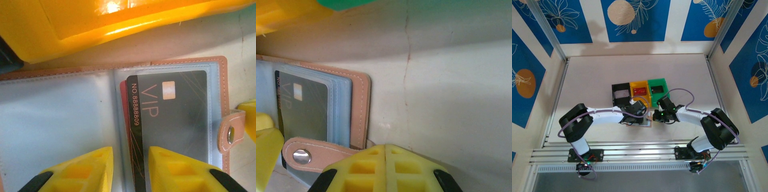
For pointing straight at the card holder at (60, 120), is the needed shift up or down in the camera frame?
up
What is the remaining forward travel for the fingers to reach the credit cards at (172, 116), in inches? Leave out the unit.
0.6
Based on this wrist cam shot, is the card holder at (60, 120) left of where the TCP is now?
yes
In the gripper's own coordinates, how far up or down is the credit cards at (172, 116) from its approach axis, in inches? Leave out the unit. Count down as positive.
-0.7
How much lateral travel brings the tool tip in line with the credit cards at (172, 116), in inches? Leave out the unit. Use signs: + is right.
1.0
